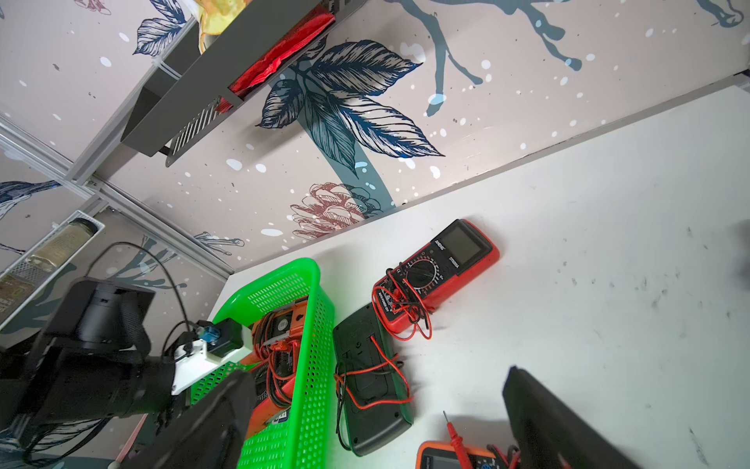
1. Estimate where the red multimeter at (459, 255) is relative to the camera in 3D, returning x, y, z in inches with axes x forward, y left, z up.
(14.9, -4.7, -1.2)
